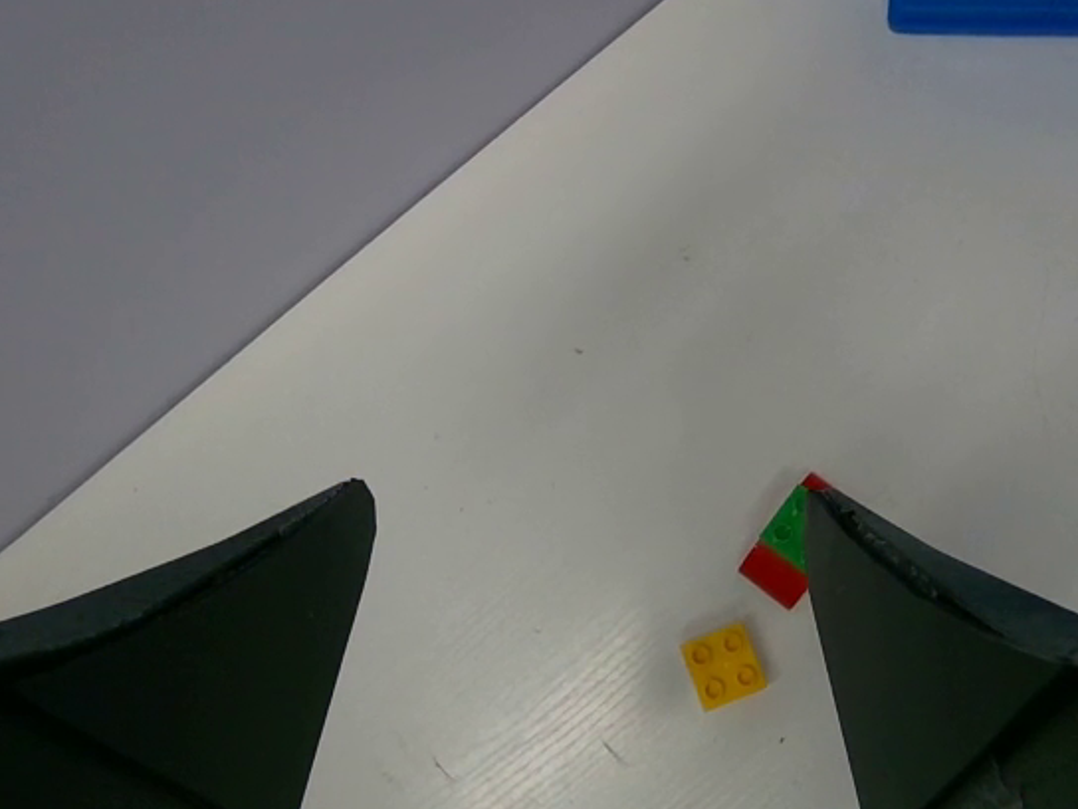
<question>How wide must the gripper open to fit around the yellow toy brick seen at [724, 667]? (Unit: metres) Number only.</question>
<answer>0.032</answer>
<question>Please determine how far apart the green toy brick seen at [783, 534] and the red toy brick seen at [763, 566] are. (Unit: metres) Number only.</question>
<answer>0.028</answer>
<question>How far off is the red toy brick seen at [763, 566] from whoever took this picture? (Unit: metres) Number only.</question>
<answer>0.374</answer>
